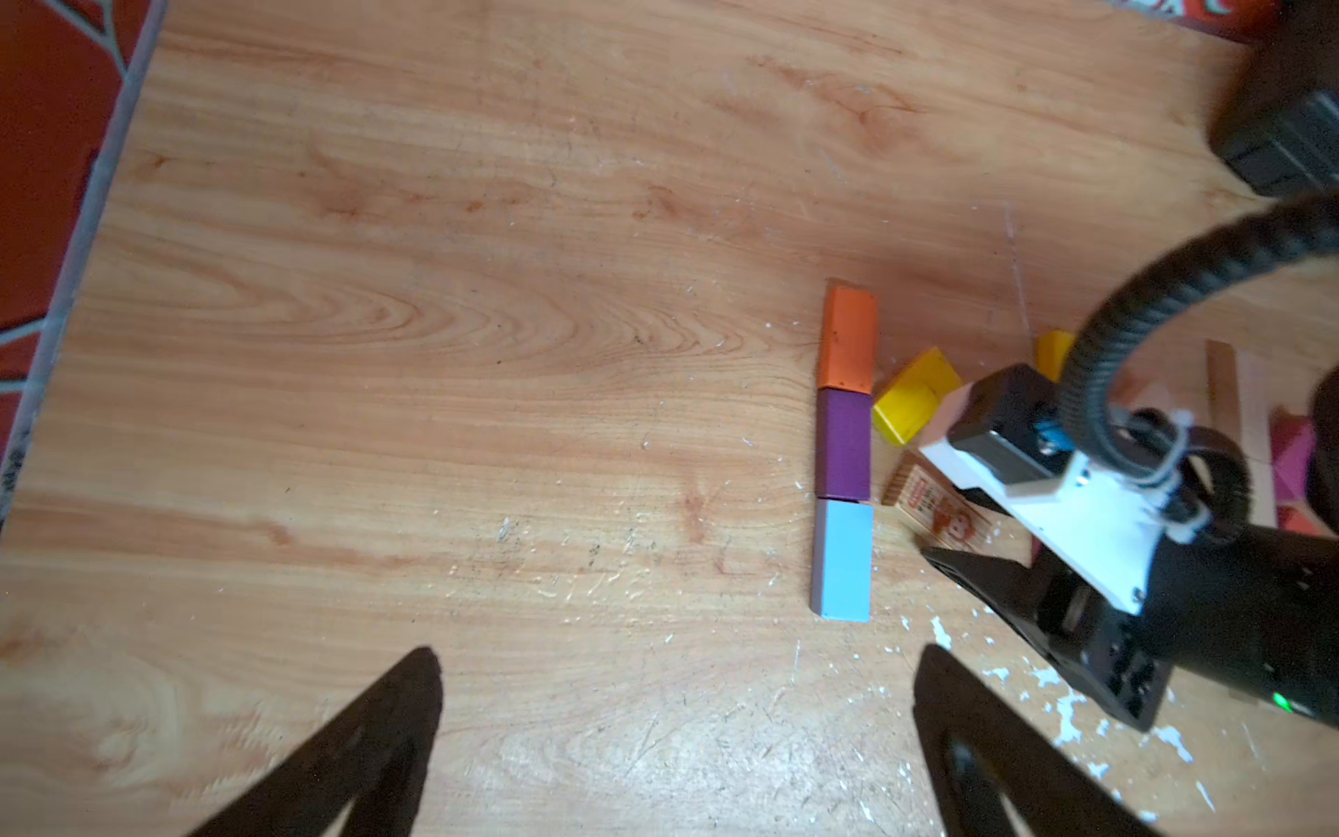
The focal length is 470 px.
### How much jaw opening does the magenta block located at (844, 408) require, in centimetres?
3.2 centimetres.

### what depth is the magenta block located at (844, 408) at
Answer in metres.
0.280 metres.

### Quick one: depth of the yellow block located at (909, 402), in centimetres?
28.9 centimetres.

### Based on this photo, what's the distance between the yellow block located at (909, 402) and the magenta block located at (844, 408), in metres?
0.044 metres.

